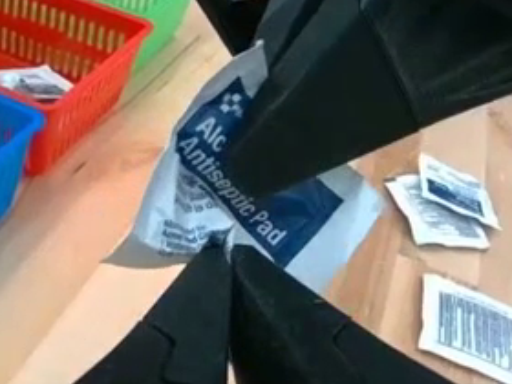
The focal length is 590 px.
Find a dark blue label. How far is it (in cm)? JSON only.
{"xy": [284, 216], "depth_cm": 11.6}
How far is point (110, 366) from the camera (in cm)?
6.4
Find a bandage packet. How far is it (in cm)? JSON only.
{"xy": [441, 229], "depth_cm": 33.5}
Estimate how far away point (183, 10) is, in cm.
45.3
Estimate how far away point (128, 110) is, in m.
0.381
